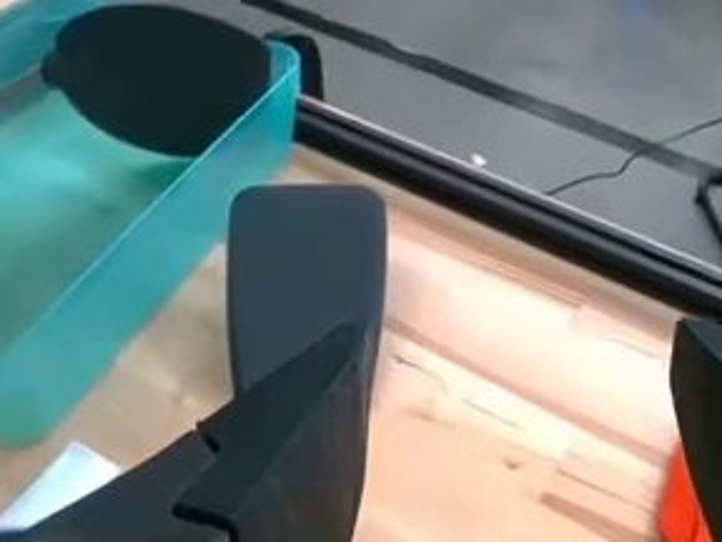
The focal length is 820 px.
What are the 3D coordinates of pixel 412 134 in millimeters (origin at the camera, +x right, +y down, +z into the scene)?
(128, -331, 1946)

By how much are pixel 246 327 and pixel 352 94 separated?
174.4 cm

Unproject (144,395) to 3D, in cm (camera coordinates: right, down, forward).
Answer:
(-9.7, 5.6, 39.0)

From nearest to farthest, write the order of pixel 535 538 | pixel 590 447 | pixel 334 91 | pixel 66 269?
pixel 535 538
pixel 590 447
pixel 66 269
pixel 334 91

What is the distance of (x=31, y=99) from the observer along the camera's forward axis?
1.766 ft

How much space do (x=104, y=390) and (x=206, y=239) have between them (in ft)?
0.31

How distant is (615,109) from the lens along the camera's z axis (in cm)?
202.8

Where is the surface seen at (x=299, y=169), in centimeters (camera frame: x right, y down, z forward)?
(-3.6, -6.3, 50.2)

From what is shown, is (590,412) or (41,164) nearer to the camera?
(590,412)

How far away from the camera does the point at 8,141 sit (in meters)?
0.52

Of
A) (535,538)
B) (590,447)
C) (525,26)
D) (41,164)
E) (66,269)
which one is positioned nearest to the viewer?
(535,538)

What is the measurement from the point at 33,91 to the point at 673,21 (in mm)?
2261

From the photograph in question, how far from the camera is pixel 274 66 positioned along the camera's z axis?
471mm

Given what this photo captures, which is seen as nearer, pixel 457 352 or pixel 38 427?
pixel 38 427

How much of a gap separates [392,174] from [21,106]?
0.24m

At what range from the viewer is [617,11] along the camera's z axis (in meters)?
2.40

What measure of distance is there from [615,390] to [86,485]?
0.24 m

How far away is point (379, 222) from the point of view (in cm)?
41.0

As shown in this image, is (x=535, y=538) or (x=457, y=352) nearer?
(x=535, y=538)

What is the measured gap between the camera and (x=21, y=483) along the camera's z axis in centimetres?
36.0

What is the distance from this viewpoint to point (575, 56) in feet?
7.24

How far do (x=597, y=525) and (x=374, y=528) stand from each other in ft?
0.30

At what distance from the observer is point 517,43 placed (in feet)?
7.40
